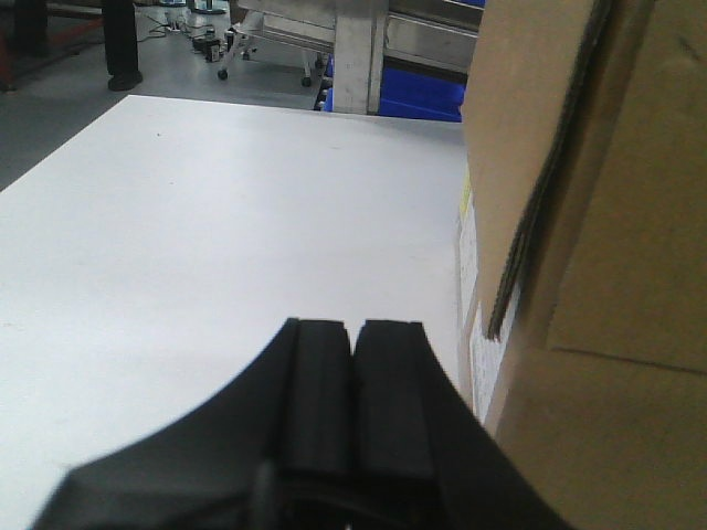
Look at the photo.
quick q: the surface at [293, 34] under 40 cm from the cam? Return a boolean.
False
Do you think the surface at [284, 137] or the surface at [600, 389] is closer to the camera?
The surface at [600, 389].
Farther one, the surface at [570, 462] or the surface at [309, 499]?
The surface at [570, 462].
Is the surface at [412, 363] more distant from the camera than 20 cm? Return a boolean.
False
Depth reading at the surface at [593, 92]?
13.2 cm.
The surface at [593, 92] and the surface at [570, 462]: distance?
11.7 cm.
